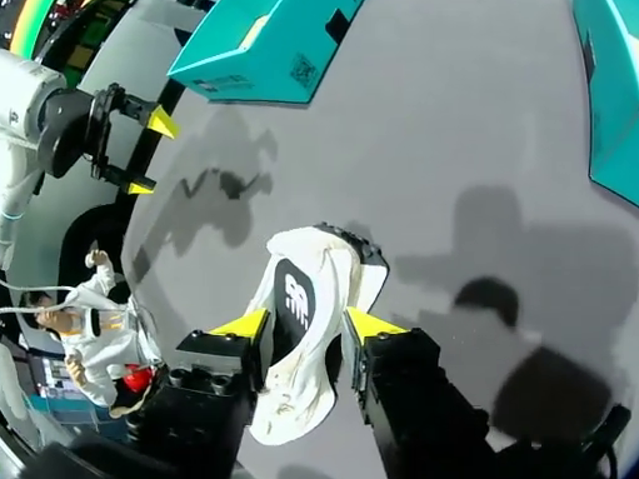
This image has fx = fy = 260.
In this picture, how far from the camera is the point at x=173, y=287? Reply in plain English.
Roughly 51 cm.
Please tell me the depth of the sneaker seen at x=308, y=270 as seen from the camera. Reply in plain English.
21 cm from the camera.
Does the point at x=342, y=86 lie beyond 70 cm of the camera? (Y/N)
N
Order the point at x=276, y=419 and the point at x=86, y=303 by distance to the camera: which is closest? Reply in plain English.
It looks like the point at x=276, y=419 is nearer.
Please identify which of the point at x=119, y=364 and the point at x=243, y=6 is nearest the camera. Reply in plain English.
The point at x=243, y=6, by the look of it.
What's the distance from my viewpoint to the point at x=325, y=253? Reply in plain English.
About 21 cm from the camera.
